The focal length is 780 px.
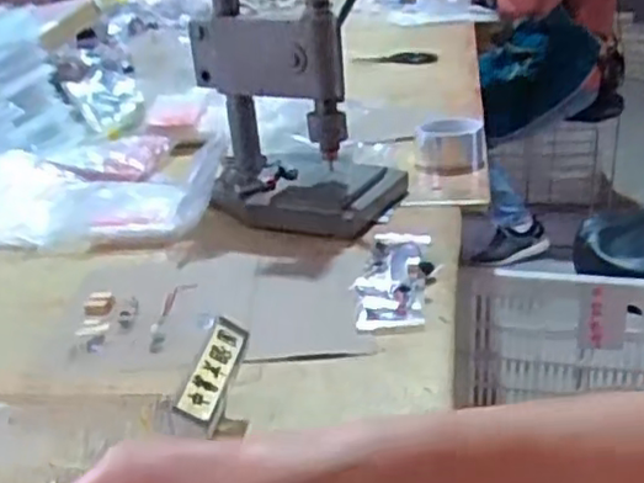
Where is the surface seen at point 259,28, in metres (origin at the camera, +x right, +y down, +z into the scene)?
(-0.063, -0.225, 0.903)

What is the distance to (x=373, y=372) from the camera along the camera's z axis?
2.019ft

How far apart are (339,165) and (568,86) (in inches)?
76.07

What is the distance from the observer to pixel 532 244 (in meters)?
2.636

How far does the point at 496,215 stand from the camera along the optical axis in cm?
254.6

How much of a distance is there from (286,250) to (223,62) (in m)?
0.238

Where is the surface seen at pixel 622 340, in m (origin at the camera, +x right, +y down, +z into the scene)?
(0.389, 0.126, 0.961)

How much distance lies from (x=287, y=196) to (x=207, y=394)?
1.494ft

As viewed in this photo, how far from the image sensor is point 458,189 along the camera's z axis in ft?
3.356

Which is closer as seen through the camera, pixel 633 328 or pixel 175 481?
pixel 175 481

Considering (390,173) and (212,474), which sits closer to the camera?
(212,474)

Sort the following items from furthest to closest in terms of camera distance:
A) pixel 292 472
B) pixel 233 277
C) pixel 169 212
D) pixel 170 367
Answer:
pixel 169 212 > pixel 233 277 > pixel 170 367 > pixel 292 472

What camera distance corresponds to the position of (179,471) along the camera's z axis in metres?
0.315

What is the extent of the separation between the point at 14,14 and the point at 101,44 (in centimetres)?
45.7

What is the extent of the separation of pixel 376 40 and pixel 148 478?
210.4cm

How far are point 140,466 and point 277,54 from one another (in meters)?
0.637

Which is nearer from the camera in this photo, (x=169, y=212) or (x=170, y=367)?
(x=170, y=367)

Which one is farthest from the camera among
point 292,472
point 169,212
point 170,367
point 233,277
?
point 169,212

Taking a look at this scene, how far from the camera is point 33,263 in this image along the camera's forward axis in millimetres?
864

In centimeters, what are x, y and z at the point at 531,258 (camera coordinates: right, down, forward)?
(72.3, 5.6, 263.1)

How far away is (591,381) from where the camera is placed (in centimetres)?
98.1

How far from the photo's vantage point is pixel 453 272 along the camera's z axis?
0.765 m

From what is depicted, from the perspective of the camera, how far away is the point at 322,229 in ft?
2.869
